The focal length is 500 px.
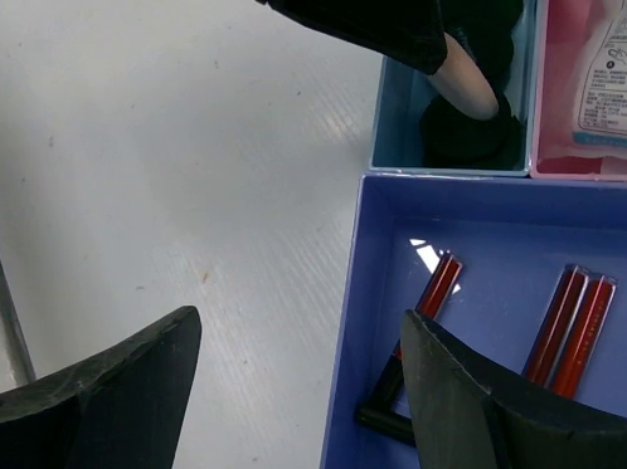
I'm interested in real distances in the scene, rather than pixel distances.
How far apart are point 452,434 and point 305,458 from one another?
22.2cm

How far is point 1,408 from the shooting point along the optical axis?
0.07m

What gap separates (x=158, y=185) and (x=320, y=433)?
0.21 meters

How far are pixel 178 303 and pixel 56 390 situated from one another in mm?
264

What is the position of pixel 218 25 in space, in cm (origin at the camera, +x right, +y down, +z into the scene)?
(-7.4, -16.2, 39.0)

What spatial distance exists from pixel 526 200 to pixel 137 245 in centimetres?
26.6

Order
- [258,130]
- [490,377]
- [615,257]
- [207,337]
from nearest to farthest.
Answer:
[490,377] < [615,257] < [207,337] < [258,130]

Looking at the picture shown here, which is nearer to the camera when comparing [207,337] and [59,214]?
[207,337]

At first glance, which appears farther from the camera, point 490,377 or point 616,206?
point 616,206

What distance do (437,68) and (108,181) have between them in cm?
27.3

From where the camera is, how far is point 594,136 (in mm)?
233

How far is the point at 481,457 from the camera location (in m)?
0.07

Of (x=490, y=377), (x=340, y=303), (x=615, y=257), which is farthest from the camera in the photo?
(x=340, y=303)

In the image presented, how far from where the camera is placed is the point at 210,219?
13.75 inches

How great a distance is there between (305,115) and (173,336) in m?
0.25

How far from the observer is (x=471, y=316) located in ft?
0.90

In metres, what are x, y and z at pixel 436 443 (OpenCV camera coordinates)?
(0.026, 0.044, 0.102)

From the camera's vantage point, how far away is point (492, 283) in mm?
274

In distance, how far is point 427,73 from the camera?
0.22m

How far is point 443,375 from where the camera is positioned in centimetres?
9.8

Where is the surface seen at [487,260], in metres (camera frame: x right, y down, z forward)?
(0.098, 0.015, 0.278)

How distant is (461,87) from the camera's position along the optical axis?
245 millimetres

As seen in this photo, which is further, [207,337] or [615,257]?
[207,337]
